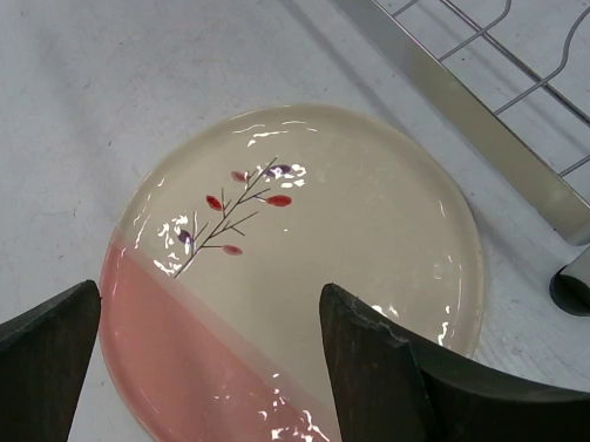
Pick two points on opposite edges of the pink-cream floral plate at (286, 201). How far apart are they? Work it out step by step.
Actual span: about 21.2 cm
Edges: (143, 427), (425, 153)
Apparent span = sqrt((425 - 143)^2 + (427 - 153)^2) = 393 px
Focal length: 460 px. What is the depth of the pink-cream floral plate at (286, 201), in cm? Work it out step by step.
Depth = focal length * actual span / apparent span = 460 * 21.2 / 393 = 24.8 cm
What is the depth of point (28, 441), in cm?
9.8
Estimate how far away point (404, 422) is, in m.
0.08
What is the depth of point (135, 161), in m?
0.33
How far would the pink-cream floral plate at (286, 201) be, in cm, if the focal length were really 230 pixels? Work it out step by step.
Depth = focal length * actual span / apparent span = 230 * 21.2 / 393 = 12.4 cm
